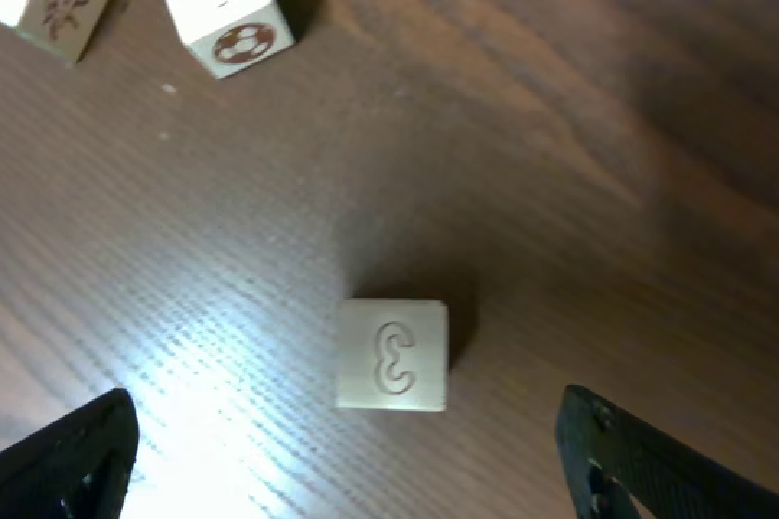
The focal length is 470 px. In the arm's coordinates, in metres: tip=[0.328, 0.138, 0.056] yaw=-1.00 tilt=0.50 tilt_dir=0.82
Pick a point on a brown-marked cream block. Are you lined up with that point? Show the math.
Brown-marked cream block: pixel (391, 333)
Spot straight below the gripper: (355, 387)
Offset right in the picture ≈ 0.011 m
Offset up in the picture ≈ 0.015 m
Picture right, in the arm's axes = (cos(yaw), sin(yaw)) = (cos(-1.00), sin(-1.00)) = (0.540, -0.841)
Picture up, in the arm's axes = (-sin(yaw), cos(yaw)) = (0.841, 0.540)
Move = offset right · picture right + offset up · picture up = 0.011 · (0.540, -0.841) + 0.015 · (0.841, 0.540) = (0.019, -0.001) m
New position = tip + move = (0.328, 0.138) + (0.019, -0.001) = (0.347, 0.137) m
Distance to move = √(0.019² + (-0.001)²) = 0.019 m
Lined up (within 0.02 m)? 0.019 < 0.02, so yes
